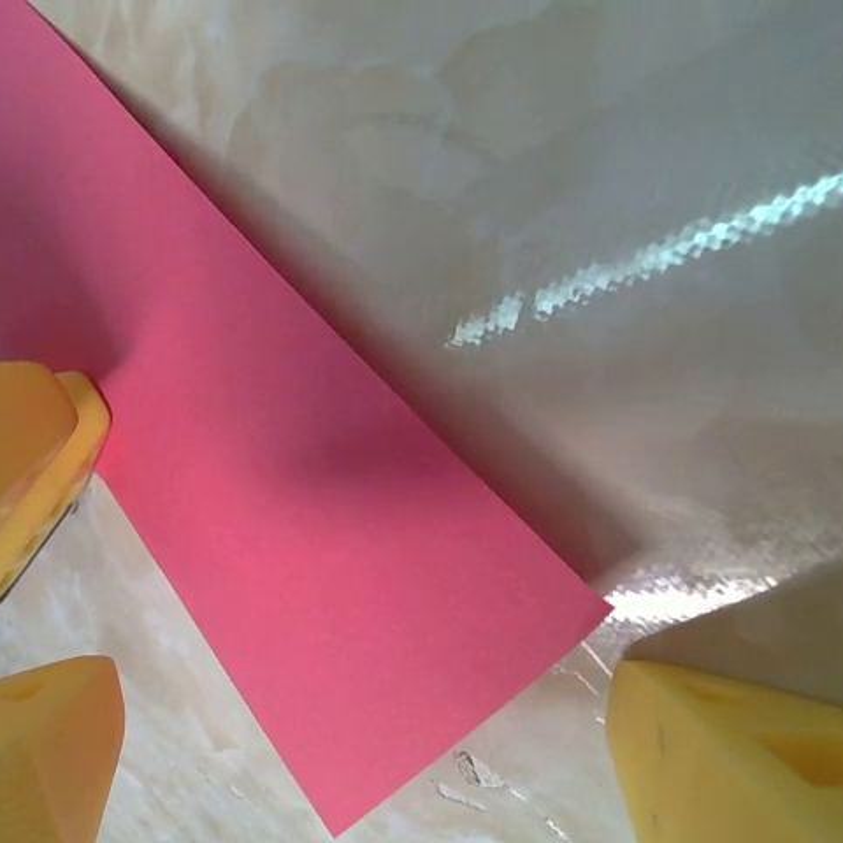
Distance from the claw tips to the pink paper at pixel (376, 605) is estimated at 25 mm.
